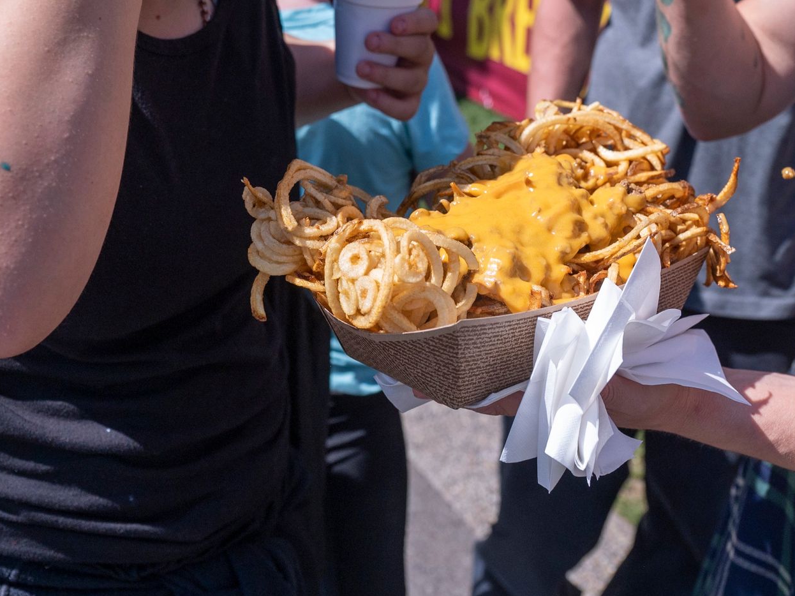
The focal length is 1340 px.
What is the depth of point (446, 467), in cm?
196.8
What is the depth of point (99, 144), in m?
0.71
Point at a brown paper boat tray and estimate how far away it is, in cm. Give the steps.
Location: (481, 342)
Edge pixels: (350, 355), (691, 288)
Size in the image = √((691 - 350)² + (355 - 288)²) = 348 px
Actual size ≈ 21.6 cm
Distance from the camera = focal length × actual size / size in the image = 1340 × 21.6 / 348 = 83.2 cm
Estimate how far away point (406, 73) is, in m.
1.09
